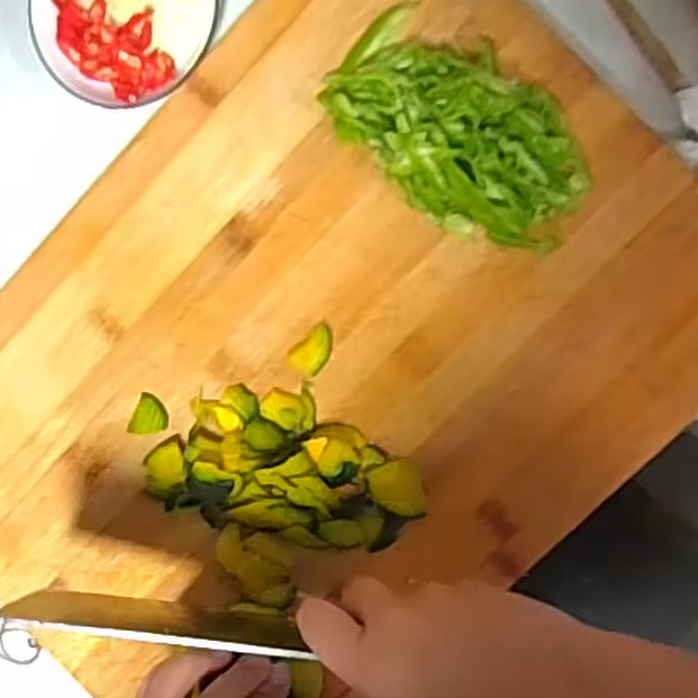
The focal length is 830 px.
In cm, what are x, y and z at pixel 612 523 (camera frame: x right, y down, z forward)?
(36.6, 24.8, 118.3)

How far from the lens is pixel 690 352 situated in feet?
1.45

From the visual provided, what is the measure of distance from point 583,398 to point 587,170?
11.1 centimetres

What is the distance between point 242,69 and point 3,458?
24.3cm

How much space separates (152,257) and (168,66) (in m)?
0.10

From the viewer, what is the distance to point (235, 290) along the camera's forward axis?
45.2 cm

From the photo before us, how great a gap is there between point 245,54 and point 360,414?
0.19 m

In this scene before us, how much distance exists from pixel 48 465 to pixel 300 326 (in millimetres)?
160

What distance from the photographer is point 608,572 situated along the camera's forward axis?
1.19m

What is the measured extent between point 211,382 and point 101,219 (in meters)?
0.10

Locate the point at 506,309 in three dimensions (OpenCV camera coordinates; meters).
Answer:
(0.078, -0.017, 0.446)

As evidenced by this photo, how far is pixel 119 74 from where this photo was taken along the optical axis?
1.511 feet

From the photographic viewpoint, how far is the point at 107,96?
1.531ft

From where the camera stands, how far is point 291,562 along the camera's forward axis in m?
0.43

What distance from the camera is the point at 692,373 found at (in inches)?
17.33

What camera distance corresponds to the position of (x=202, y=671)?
0.37m

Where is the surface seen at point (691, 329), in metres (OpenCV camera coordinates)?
(0.169, -0.006, 0.444)

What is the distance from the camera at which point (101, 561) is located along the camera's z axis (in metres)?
0.44
